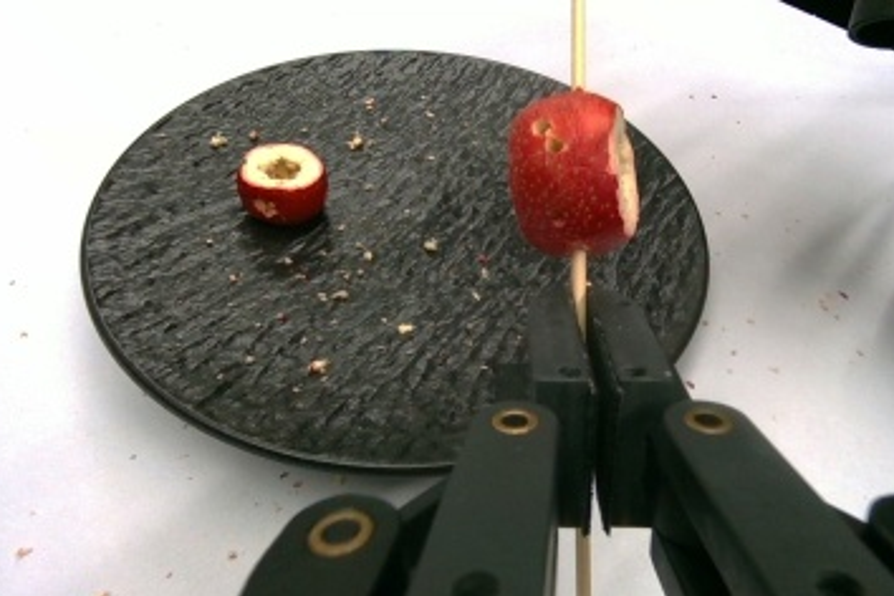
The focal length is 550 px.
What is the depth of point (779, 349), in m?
0.203
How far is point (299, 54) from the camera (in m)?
0.287
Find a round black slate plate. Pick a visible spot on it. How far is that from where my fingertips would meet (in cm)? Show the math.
Where the fingertips would meet: at (570, 339), depth ~ 11.4 cm
Round black slate plate: at (213, 284), depth ~ 16.9 cm
Forward = object depth - fingertip depth = 16.9 - 11.4 = 5.5 cm
Right of the fingertips ~ -10.6 cm
Down from the fingertips ~ -1.3 cm
Distance = sqrt(forward**2 + right**2 + down**2) = sqrt(5.5**2 + (-10.6)**2 + (-1.3)**2) = 12.0 cm
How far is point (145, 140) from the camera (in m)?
0.194
